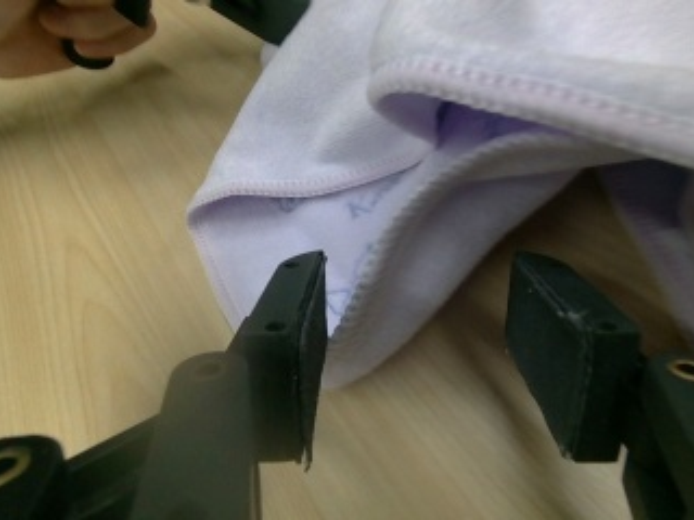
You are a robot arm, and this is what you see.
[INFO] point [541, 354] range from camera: 8.2 cm.
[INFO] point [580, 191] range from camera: 16.2 cm.
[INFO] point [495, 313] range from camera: 14.2 cm.
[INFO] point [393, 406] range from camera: 13.4 cm.
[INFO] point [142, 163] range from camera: 23.8 cm.
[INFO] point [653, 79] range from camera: 6.9 cm.
